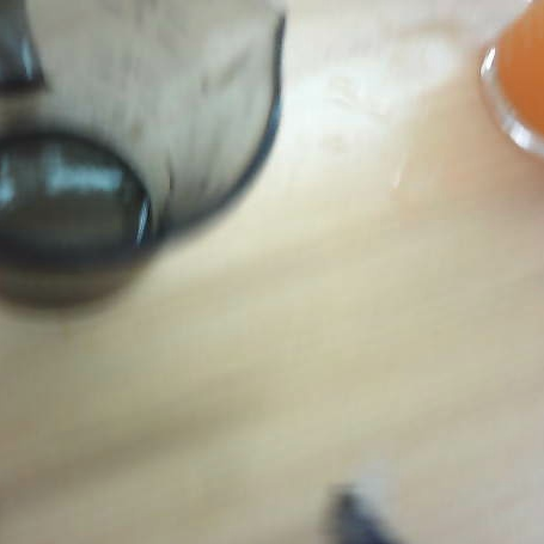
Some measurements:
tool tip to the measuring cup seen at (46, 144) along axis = 6 centimetres.
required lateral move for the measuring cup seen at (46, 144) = Left.
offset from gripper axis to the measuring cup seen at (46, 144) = Left 3 centimetres, then up 5 centimetres.
